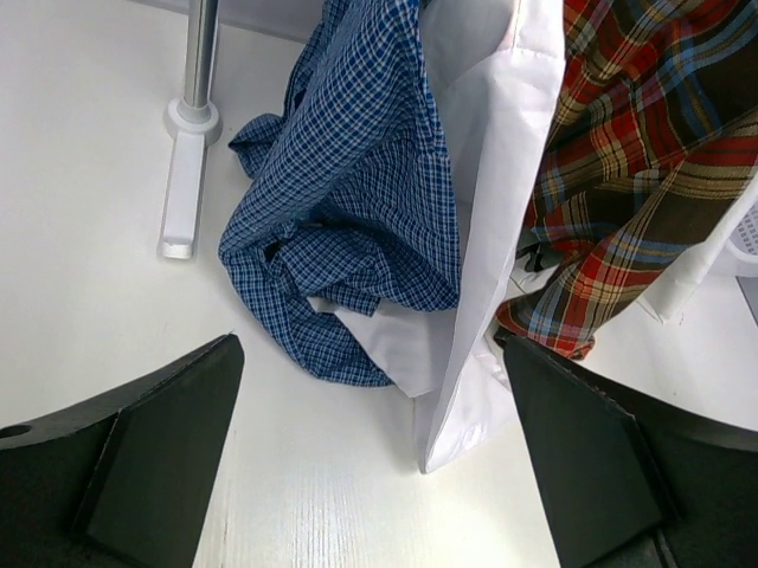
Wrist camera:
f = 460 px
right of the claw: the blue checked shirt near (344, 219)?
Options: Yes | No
No

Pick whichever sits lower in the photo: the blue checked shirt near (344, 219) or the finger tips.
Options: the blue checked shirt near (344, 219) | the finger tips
the finger tips

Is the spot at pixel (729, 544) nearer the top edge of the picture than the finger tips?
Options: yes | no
no

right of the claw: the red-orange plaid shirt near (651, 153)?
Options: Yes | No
Yes

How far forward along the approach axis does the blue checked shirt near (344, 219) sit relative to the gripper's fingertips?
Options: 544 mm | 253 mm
253 mm

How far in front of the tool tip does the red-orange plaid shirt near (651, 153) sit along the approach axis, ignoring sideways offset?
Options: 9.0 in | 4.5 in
9.0 in

